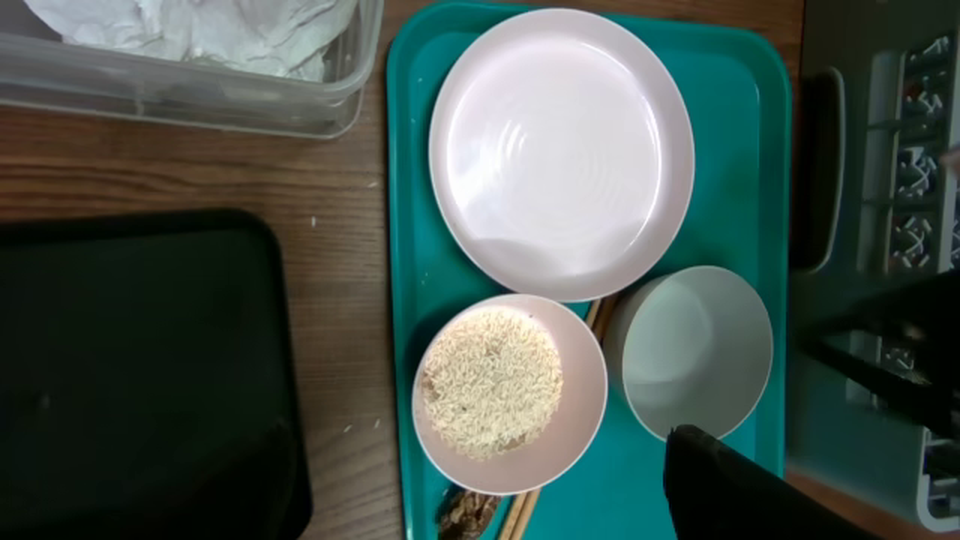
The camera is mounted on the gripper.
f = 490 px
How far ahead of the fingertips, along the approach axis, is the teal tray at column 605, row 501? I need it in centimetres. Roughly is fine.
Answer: 18
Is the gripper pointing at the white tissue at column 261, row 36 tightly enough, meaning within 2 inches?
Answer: no
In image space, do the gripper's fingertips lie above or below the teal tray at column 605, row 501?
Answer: above
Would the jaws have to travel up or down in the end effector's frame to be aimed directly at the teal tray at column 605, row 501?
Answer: down
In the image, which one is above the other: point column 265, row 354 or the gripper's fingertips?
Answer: point column 265, row 354
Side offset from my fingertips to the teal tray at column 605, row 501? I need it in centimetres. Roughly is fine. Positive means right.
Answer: 9
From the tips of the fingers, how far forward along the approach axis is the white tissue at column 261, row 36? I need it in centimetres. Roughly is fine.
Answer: 20
